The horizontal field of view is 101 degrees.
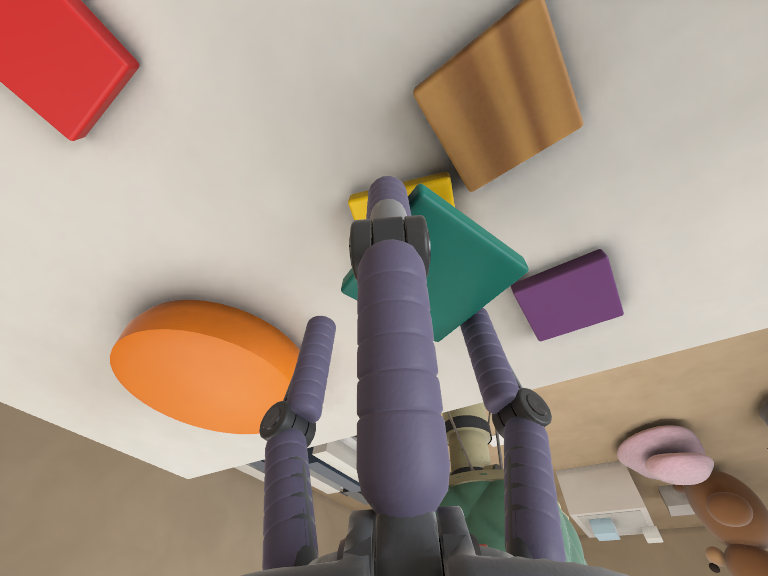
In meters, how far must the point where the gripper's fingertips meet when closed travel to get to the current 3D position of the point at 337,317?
0.116

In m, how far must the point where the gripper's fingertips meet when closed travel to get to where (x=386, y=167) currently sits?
0.075

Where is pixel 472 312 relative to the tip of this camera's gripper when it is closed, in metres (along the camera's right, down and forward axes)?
(0.034, 0.006, 0.005)

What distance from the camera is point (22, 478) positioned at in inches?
66.17

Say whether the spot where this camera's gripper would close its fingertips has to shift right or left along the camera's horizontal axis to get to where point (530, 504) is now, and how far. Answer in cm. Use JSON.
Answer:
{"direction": "right", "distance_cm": 3.4}

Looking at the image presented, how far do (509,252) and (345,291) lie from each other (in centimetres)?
6.7

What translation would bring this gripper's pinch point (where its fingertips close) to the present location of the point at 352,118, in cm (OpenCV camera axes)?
(-2.0, -8.6, 1.9)

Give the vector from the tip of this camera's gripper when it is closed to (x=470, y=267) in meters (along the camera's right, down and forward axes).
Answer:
(0.029, -0.012, -0.010)

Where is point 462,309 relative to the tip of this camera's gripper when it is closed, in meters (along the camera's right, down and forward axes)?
(0.029, 0.005, 0.004)

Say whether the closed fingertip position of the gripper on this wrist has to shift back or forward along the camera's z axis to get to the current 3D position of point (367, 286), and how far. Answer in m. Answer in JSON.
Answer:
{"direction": "back", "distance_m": 0.075}

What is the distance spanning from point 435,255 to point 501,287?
3.2 cm

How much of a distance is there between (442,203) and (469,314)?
0.174 feet

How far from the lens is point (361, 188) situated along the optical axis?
174 mm

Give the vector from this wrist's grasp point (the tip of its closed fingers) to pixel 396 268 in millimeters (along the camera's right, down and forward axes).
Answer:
(-2, -8, -75)

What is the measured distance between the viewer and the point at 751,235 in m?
0.176

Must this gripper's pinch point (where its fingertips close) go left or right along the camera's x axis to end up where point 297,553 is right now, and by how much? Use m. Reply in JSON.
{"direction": "left", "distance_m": 0.026}

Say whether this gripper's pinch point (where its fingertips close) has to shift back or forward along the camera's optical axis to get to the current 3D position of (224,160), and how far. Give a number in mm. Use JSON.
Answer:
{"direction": "forward", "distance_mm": 36}

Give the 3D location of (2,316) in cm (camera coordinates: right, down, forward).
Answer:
(-32.0, 2.4, 26.5)

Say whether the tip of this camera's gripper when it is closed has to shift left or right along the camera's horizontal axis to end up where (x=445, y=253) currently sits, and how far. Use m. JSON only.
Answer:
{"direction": "right", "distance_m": 0.019}

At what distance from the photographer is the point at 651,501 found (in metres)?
2.801
